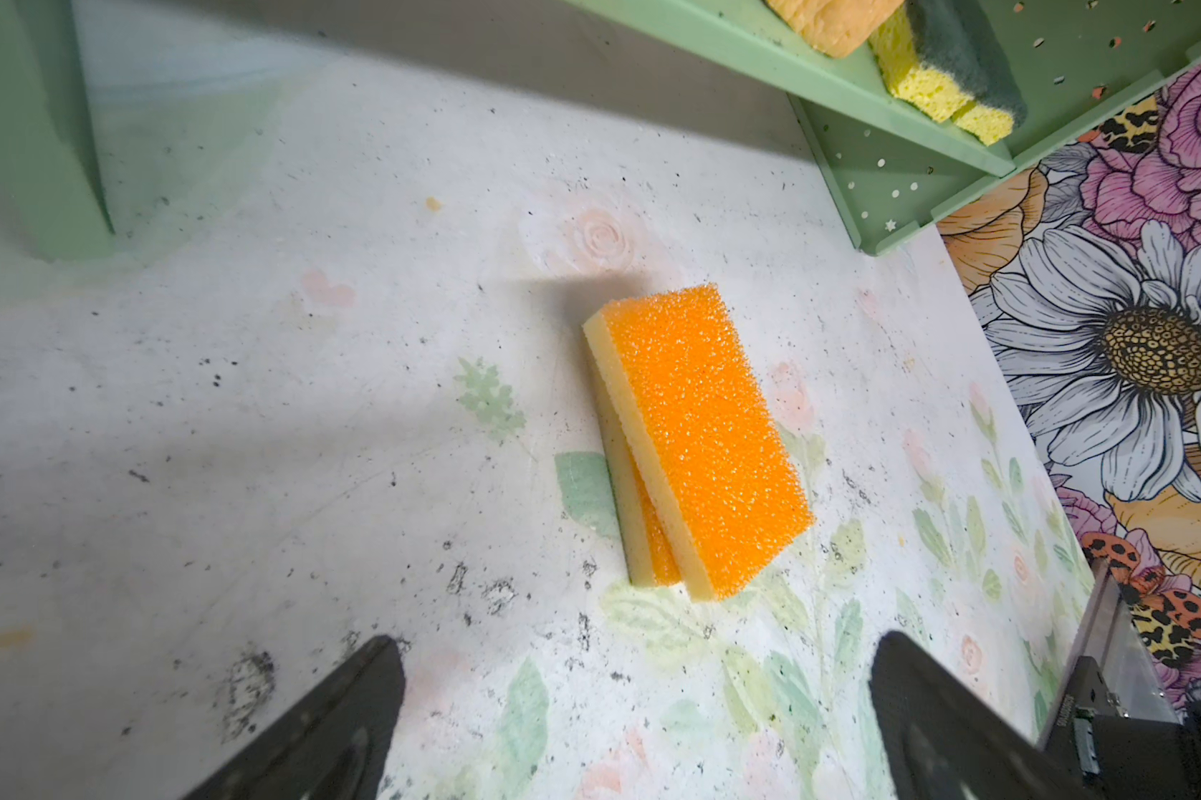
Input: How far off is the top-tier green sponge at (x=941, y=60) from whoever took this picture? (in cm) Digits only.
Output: 20.2
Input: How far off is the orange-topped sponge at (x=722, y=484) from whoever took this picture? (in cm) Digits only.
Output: 19.5
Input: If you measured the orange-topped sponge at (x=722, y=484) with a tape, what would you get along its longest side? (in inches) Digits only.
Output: 4.4
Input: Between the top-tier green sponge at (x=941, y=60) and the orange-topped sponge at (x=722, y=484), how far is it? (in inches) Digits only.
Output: 7.4
